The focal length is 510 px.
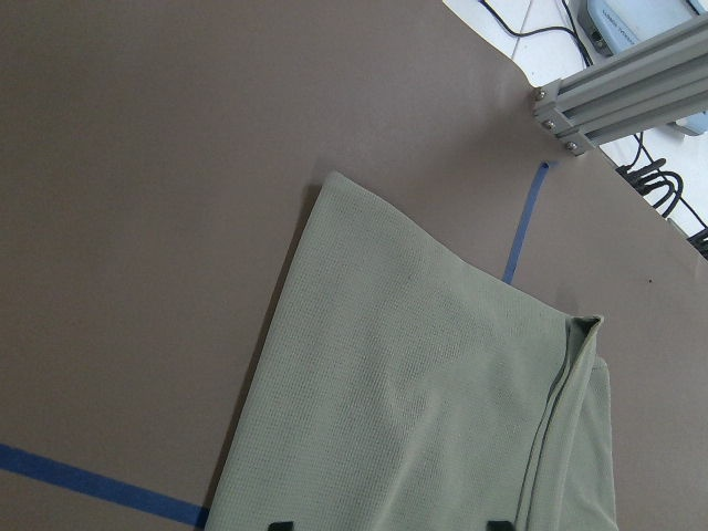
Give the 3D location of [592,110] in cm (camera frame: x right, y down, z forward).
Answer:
(19.3, -12.9, 41.7)

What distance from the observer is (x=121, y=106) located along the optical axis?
0.275m

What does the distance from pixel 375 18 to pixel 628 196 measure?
31.9cm

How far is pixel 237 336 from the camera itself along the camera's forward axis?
29.3 cm

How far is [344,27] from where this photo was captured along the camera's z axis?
1.171ft

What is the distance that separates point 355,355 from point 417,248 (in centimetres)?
9.1

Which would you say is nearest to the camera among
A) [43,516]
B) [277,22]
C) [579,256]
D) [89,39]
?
[43,516]

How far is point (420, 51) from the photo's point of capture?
0.391m

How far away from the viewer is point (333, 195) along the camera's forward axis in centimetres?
33.6

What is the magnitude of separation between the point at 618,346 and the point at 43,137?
48.4 centimetres

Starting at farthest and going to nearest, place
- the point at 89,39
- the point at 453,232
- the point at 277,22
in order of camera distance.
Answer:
the point at 453,232 → the point at 277,22 → the point at 89,39

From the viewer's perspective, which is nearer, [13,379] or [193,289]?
[13,379]

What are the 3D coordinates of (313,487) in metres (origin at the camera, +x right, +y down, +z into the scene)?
(-0.024, 0.129, 0.304)

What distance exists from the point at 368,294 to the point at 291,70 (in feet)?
0.505

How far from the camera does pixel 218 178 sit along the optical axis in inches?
11.74

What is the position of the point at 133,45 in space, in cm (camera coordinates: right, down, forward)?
(-12.1, -12.2, 28.2)

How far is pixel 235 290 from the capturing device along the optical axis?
295 millimetres

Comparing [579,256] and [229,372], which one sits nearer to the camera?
[229,372]

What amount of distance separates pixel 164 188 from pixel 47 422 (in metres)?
0.129

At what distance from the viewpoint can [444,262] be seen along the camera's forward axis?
380 mm

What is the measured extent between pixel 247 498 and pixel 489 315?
0.718 ft

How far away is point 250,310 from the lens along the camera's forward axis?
299mm

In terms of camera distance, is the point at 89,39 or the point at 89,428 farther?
the point at 89,39
